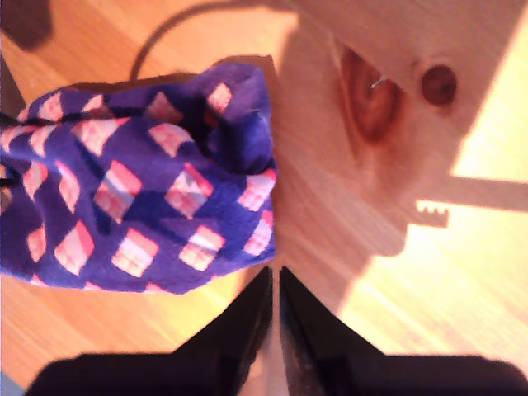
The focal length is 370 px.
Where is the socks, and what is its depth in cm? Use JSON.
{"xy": [141, 206], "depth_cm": 15.4}
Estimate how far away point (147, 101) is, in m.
0.163
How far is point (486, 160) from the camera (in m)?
0.154
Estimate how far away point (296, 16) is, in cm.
15.6
